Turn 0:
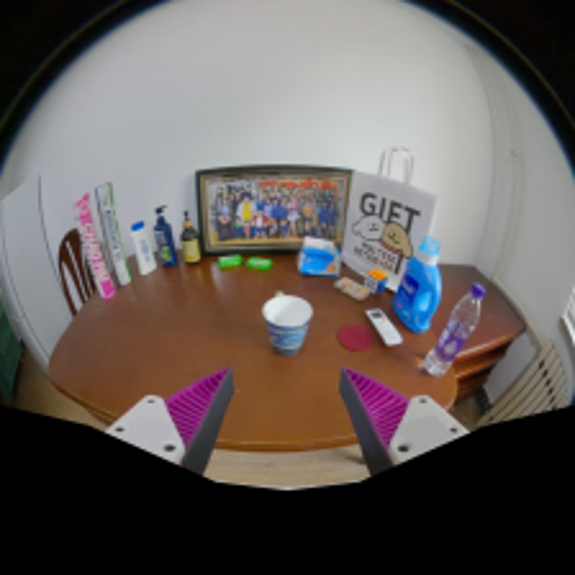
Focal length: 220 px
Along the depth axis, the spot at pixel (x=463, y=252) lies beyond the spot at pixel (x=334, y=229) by 0.141m.
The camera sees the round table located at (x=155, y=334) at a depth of 0.501m.
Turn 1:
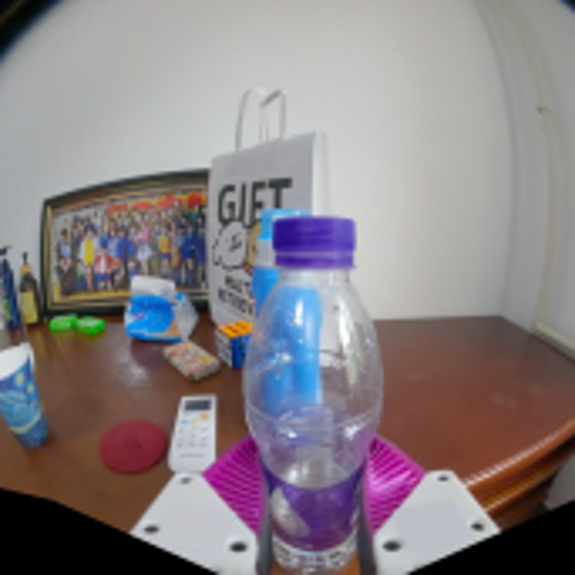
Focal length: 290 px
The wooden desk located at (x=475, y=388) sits 0.456m from the camera.
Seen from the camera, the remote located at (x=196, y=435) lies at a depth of 0.270m.
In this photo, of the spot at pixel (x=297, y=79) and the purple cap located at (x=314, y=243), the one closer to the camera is the purple cap located at (x=314, y=243).
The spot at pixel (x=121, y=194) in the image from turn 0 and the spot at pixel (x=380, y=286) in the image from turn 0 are 1.117m apart.
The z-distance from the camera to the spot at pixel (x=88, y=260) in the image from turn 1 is 0.651m.
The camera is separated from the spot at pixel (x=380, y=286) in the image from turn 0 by 0.672m.
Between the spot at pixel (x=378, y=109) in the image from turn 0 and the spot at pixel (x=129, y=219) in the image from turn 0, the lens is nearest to the spot at pixel (x=378, y=109) in the image from turn 0.
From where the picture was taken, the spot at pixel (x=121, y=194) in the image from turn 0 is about 0.719m away.
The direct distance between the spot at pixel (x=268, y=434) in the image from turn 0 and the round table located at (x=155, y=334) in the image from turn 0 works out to 0.382m.
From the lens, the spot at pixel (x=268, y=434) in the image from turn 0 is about 0.326m away.
